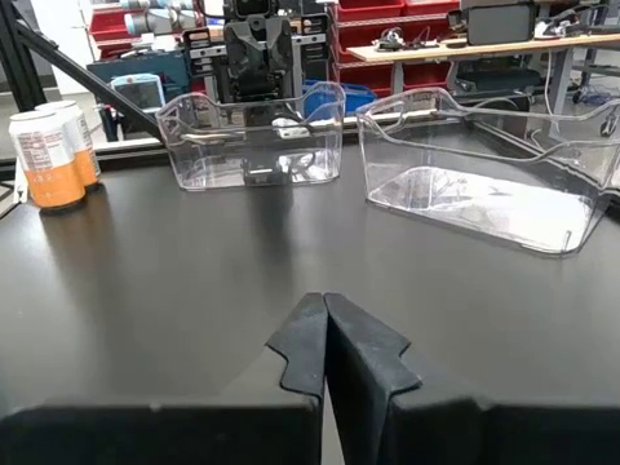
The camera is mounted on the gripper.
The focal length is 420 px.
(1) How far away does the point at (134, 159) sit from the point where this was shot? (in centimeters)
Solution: 70.1 cm
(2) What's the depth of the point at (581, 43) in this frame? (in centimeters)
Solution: 258.6 cm
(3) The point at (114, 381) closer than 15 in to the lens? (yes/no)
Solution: Yes
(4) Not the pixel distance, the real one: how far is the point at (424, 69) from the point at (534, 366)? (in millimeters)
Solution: 3375 mm
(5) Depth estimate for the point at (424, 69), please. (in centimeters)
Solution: 329.0 cm
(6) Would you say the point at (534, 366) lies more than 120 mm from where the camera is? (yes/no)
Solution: Yes
